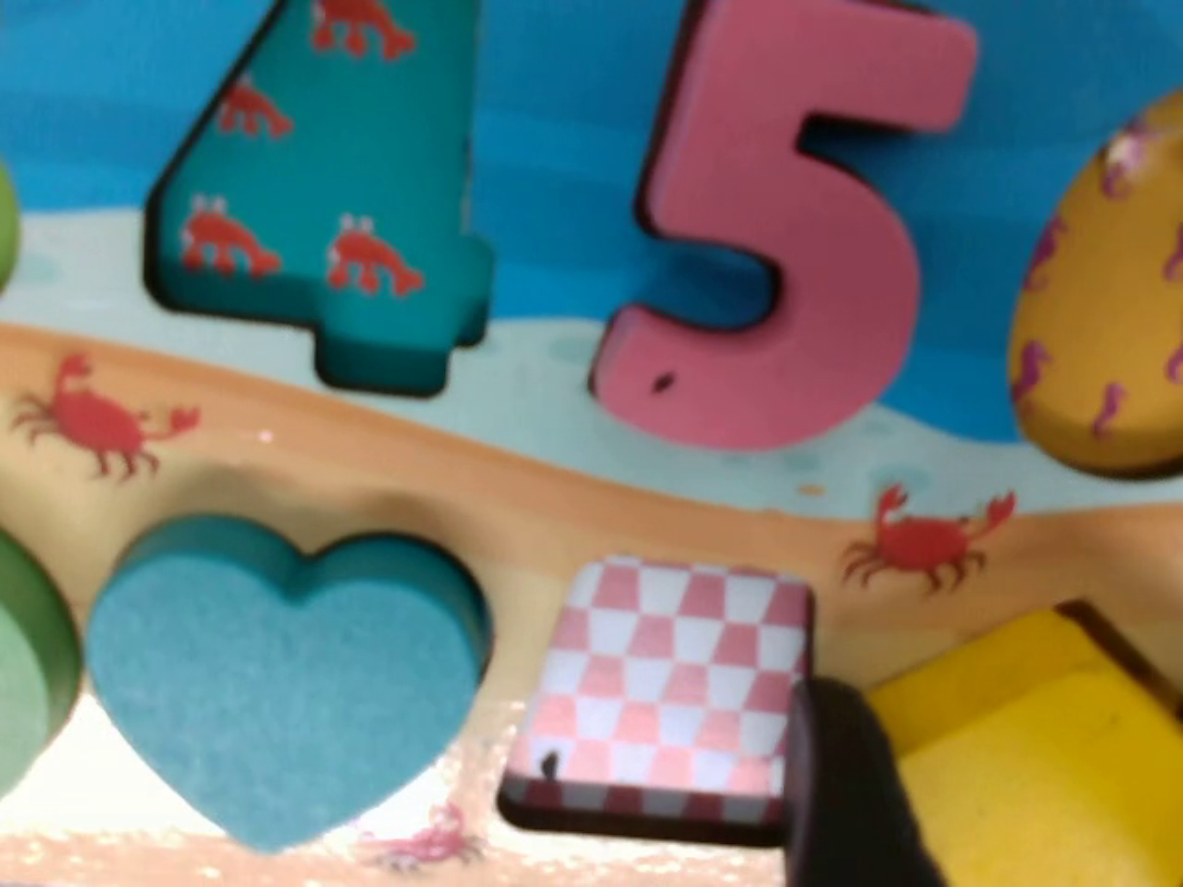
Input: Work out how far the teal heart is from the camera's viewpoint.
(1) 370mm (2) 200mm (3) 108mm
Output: (3) 108mm
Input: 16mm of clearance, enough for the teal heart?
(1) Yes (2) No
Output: (2) No
